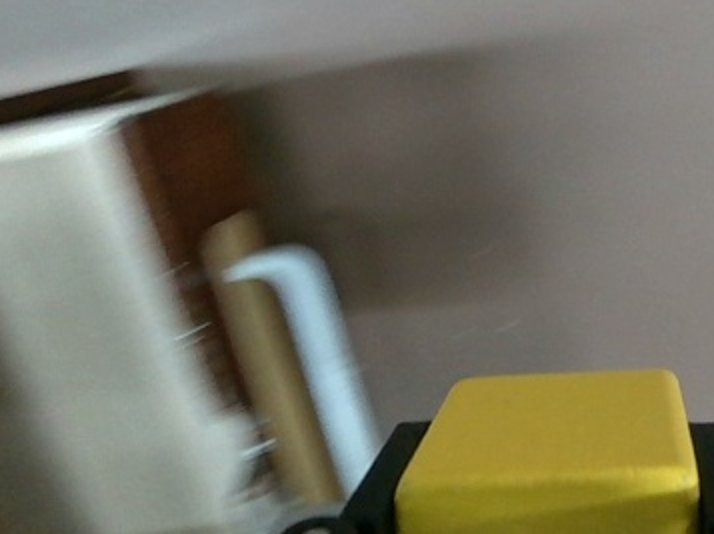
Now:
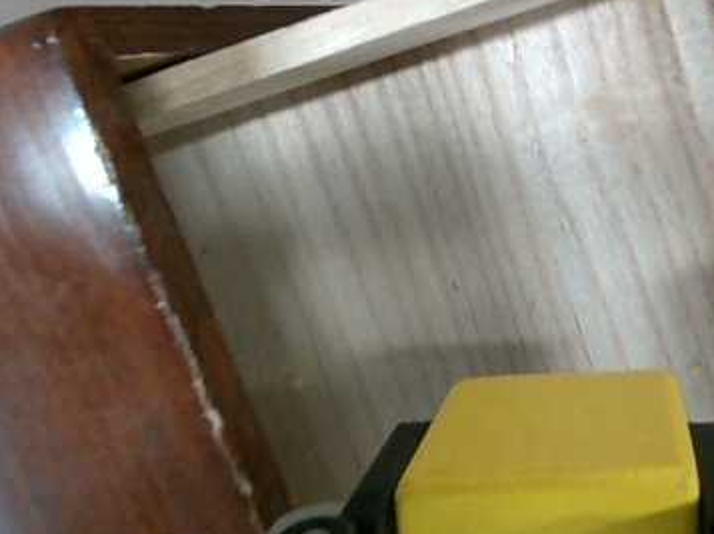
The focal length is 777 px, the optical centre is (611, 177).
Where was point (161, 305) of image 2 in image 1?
out of view
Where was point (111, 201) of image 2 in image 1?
out of view
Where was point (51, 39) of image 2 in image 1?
out of view
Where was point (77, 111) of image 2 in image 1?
out of view
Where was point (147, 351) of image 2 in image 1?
out of view
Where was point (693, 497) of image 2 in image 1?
on the gripper
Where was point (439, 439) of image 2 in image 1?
on the gripper
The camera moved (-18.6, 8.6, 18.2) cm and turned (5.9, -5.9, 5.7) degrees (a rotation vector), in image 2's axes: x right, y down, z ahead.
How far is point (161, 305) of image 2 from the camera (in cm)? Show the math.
Match in image 1: out of view, so can't triangulate
Depth by eye ~ 15.9 cm
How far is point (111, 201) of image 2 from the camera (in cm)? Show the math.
Match in image 1: out of view, so can't triangulate
Depth by eye ~ 15.5 cm
